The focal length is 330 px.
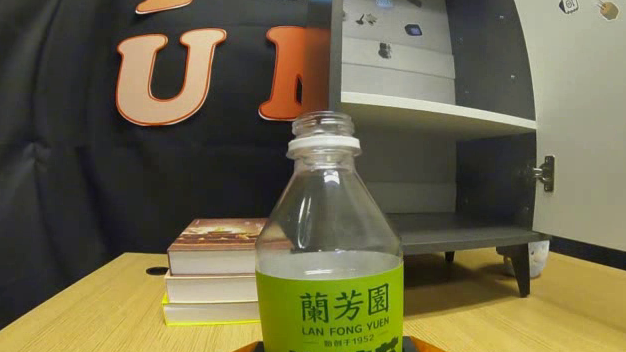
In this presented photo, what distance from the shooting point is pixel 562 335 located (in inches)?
4.06

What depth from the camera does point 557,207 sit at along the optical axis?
0.134 m

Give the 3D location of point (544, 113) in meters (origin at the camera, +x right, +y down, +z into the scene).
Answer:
(0.130, -0.044, 0.144)

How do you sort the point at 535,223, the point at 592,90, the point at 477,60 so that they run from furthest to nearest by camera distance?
the point at 477,60 > the point at 535,223 > the point at 592,90

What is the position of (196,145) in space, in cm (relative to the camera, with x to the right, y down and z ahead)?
(-10.6, -3.3, 27.7)

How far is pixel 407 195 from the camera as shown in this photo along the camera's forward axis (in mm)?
236

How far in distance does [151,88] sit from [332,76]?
220 millimetres

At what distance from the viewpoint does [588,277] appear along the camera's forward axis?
0.171 m

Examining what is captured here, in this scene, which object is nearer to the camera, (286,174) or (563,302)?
(563,302)

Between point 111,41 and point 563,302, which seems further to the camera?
point 111,41

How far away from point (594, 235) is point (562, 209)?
0.087 ft

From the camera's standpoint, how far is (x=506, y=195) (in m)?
0.182

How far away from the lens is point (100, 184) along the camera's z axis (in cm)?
27.1

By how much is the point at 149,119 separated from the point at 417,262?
0.921 ft

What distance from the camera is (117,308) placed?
142 millimetres

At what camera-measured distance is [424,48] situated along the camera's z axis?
24.1 cm

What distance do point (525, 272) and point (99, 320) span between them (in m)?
0.247

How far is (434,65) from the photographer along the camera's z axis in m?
0.242

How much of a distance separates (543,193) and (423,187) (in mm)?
102

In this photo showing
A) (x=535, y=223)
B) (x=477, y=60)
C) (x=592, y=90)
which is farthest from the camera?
(x=477, y=60)

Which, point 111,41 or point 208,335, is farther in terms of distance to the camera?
point 111,41

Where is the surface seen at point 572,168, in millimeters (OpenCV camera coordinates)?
(132, -8, 125)

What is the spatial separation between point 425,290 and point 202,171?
0.711 ft
